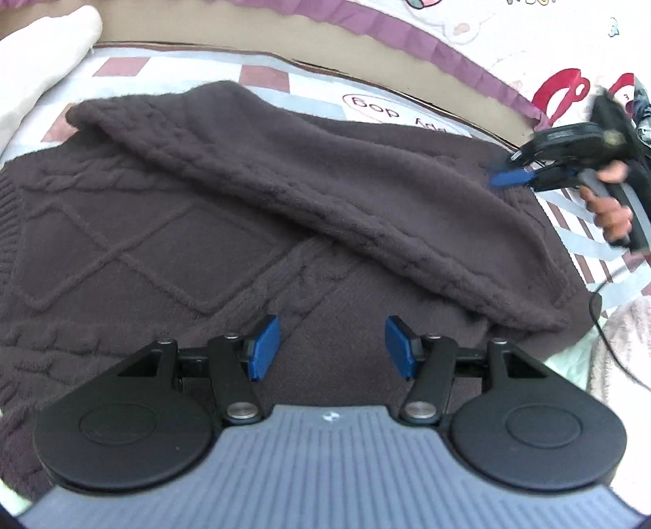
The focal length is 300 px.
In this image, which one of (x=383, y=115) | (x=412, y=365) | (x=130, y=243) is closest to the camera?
(x=412, y=365)

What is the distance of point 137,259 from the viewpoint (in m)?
0.161

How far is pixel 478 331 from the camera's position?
20.1 centimetres

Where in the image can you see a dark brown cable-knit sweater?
(171, 227)

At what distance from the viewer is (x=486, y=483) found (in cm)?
3.8

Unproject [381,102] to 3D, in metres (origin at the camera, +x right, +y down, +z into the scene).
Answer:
(0.081, -0.240, 0.431)

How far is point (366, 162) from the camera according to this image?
0.244 meters

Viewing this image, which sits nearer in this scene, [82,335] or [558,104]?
[82,335]

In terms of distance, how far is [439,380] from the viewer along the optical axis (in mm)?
72

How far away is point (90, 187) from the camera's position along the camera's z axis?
0.165m

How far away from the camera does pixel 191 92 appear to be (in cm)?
23.1

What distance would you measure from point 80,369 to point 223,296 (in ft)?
0.328

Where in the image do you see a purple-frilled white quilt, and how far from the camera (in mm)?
[488,32], 380 mm

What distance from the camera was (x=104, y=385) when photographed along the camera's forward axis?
2.34 inches

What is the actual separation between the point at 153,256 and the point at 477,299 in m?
0.225

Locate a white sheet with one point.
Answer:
(284,81)

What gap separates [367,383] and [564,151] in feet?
0.997

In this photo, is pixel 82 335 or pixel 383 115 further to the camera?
pixel 383 115

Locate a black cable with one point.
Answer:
(606, 343)

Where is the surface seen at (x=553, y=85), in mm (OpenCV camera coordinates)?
(517, -392, 469)

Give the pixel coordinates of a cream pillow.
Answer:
[36,61]

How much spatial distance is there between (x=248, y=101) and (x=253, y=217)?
12.1 cm
